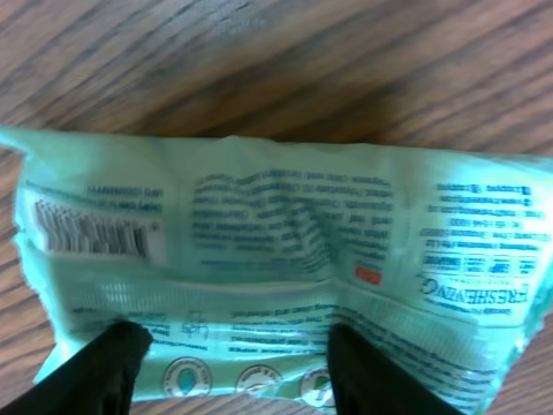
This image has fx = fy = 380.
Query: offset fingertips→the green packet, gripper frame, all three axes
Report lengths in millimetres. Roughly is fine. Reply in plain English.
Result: The fingertips will meet the green packet after a gripper-frame move of 1 millimetre to the right, 30 millimetres up and 1 millimetre back.
